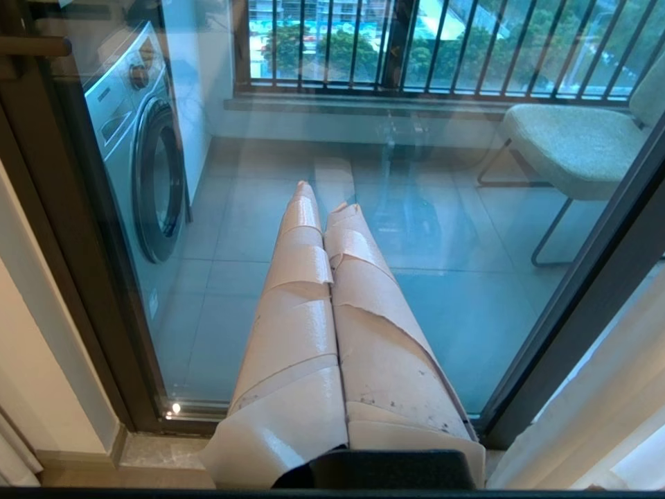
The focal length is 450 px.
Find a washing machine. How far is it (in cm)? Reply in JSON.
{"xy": [127, 98], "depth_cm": 59.5}
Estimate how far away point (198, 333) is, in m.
0.944
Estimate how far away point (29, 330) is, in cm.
71.5
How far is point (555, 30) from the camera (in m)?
0.514
